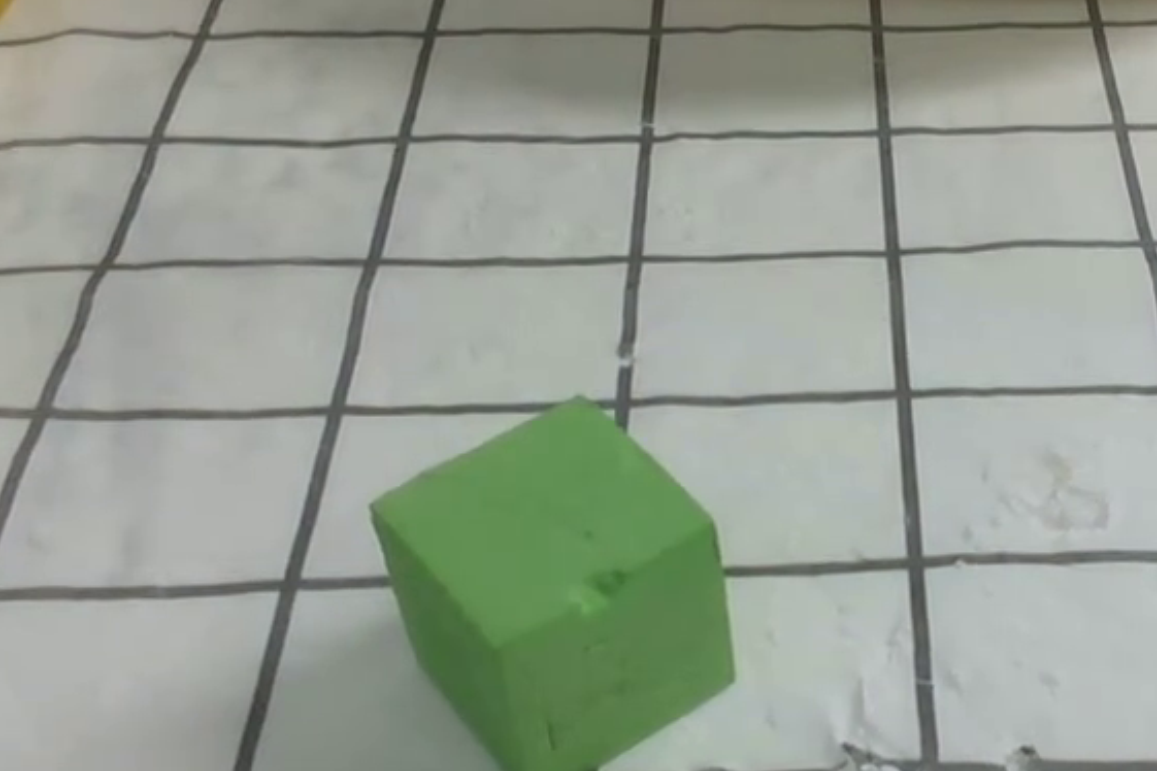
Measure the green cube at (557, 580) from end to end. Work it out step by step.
True size ≈ 4.3 cm
Edges: (474, 450), (654, 732)
Apparent size = √((654 − 474)² + (732 − 450)²) = 335 px
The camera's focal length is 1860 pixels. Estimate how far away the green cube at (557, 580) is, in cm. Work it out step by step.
Distance from the camera = focal length × true size / apparent size = 1860 × 4.3 / 335 = 23.9 cm
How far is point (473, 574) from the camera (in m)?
0.226
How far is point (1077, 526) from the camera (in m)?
0.275
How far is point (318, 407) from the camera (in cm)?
29.7
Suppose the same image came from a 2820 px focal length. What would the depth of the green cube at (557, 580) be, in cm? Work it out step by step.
Distance from the camera = focal length × true size / apparent size = 2820 × 4.3 / 335 = 36.2 cm
